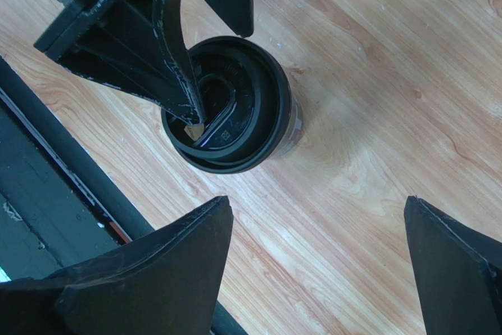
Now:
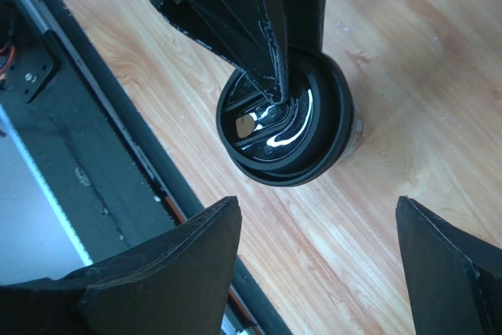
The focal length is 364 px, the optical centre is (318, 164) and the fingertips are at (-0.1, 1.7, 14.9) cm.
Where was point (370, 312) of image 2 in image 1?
[326, 307]
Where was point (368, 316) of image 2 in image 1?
[325, 311]
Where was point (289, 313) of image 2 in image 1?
[248, 320]
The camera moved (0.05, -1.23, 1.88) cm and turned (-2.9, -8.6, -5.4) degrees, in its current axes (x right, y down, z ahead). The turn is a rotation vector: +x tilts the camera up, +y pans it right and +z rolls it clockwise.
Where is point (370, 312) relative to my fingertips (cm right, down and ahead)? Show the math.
Match in image 1: (326, 307)
Lens distortion: small
Without the rotation = (326, 307) rotated by (2.9, 8.6, 5.4) degrees = (368, 290)
Parallax in y = 290 - 312 = -22 px
Pixels from centre = 290 - 164 = 126 px
Depth = (focal length * move down - pixels from centre * move ahead) / parallax = (364 * (-1.23) - 126 * 1.88) / (-22) = (-447.72 - 236.88) / (-22) = -684.6 / (-22) = 31.1 cm
Right of the camera ~ 4.5 cm
Down from the camera ~ 12.8 cm
From the fingertips = (right, down, depth) - fingertips = (4.5, 12.8, 31.1) - (-0.1, 1.7, 14.9) = (4.6, 11.1, 16.2) cm
Would the fingertips close on that exact spot? no
